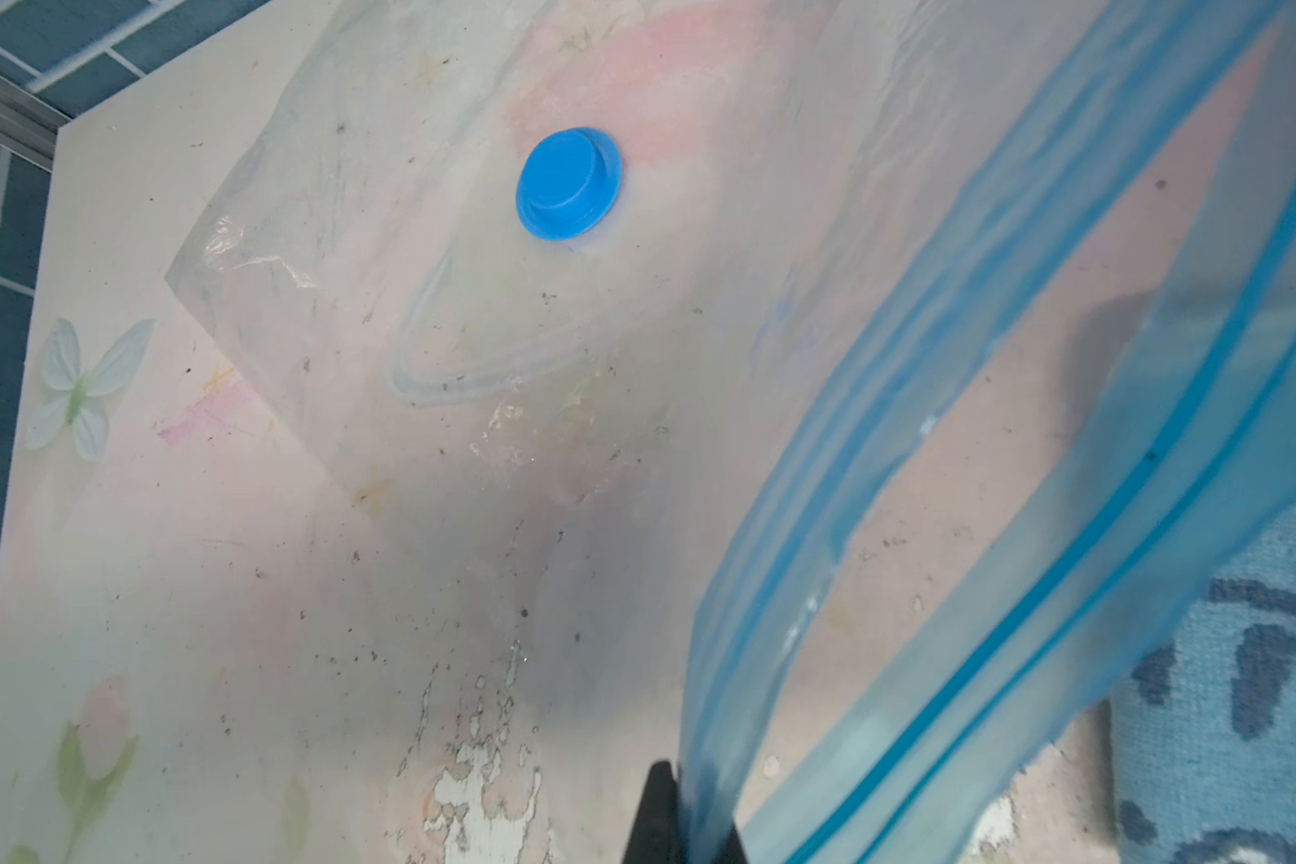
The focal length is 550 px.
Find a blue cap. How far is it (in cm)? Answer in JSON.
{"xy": [571, 179], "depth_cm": 22.9}
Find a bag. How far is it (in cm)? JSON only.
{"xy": [881, 113], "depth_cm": 21.3}
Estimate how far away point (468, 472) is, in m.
0.24
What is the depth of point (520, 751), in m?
0.21
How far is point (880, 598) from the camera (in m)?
0.18
